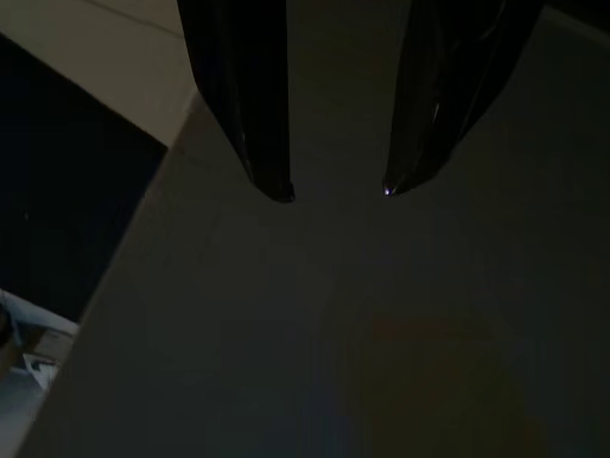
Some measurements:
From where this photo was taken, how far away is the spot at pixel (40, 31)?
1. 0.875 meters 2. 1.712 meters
1. 0.875 meters
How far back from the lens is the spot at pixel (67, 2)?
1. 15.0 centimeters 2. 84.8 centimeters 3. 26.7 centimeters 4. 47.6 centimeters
2. 84.8 centimeters
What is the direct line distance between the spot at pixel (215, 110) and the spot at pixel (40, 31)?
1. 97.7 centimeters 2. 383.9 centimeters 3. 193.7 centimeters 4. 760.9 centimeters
1. 97.7 centimeters
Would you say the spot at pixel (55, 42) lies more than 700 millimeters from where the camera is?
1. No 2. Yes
2. Yes
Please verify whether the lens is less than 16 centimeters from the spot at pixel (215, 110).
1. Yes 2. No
1. Yes
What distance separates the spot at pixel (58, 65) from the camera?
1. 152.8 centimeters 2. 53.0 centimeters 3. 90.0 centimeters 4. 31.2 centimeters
3. 90.0 centimeters
